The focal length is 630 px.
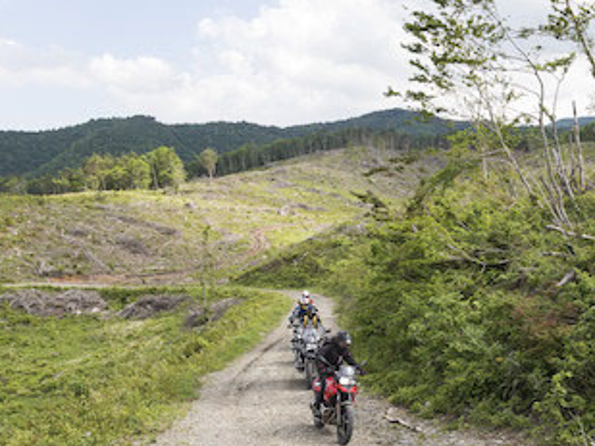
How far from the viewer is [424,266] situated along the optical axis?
15570 millimetres

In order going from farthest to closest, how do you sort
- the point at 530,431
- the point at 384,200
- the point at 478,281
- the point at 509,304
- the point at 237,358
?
1. the point at 237,358
2. the point at 384,200
3. the point at 478,281
4. the point at 509,304
5. the point at 530,431

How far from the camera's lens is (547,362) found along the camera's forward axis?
1008 centimetres

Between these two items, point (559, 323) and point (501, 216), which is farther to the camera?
point (501, 216)

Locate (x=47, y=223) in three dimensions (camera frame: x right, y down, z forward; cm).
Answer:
(-2475, 28, 7226)

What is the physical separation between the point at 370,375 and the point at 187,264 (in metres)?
55.9

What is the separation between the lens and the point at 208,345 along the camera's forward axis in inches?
899

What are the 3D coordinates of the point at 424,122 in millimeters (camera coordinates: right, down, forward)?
(3103, -2450, 14989)

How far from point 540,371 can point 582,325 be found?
1.08 metres

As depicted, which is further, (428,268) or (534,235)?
(428,268)

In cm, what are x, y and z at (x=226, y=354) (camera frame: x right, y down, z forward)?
(-217, 434, 2140)

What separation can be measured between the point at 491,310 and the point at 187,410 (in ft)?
21.9

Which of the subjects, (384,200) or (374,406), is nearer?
(374,406)

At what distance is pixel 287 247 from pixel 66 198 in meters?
33.9

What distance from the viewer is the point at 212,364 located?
19640 mm

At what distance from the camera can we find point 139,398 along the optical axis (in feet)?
48.6

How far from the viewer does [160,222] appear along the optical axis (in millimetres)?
80619

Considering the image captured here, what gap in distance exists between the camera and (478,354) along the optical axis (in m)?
11.4

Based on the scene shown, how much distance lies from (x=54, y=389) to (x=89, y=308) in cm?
2372

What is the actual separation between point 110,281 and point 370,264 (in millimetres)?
46984

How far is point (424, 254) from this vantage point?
15559 millimetres

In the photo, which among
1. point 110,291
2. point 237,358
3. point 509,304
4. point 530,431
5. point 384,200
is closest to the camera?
point 530,431

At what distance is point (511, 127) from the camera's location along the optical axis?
47.5 feet
